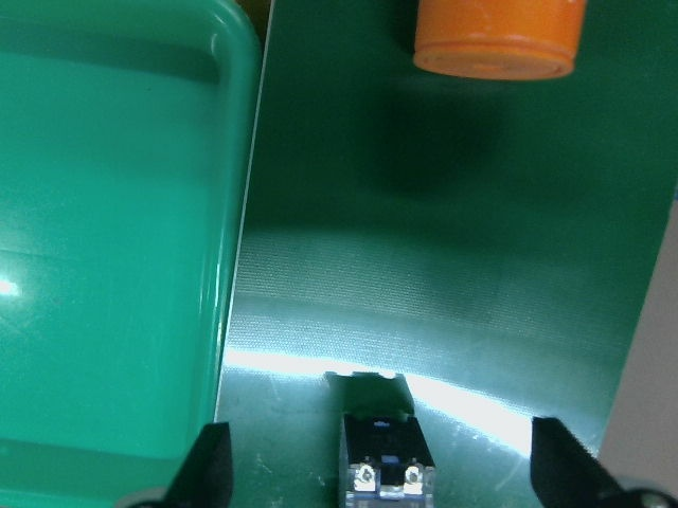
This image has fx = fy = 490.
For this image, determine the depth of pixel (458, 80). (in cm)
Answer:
16.6
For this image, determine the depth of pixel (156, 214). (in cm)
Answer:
23.4
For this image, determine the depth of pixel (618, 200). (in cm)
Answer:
17.4
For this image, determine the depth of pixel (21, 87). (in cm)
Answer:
21.9
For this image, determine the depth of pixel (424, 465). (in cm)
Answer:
16.5
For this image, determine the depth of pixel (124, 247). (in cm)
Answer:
23.7
